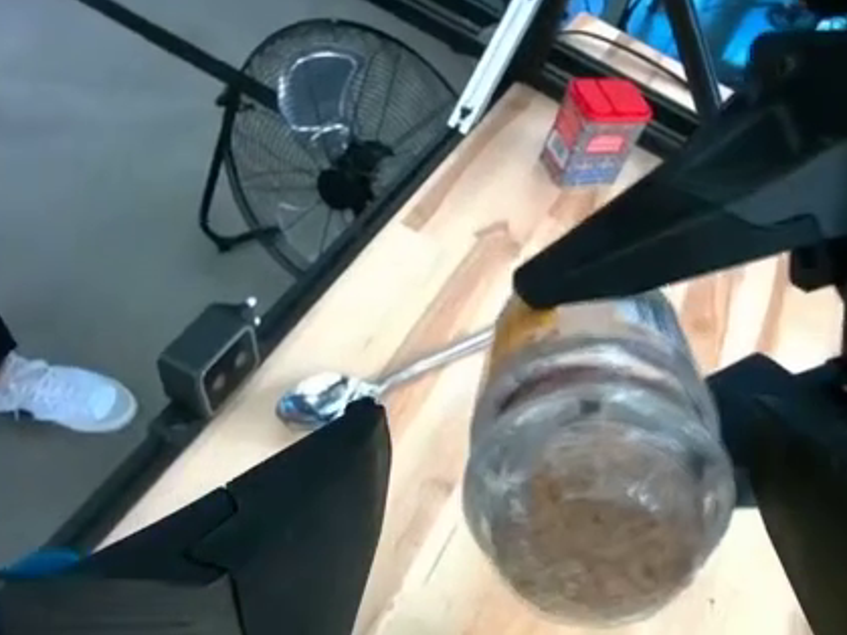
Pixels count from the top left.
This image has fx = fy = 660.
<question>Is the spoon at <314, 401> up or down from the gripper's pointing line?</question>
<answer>Down</answer>
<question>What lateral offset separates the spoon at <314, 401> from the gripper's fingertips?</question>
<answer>13.1 cm left</answer>
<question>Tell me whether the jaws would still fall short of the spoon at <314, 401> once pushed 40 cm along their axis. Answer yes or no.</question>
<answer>No</answer>
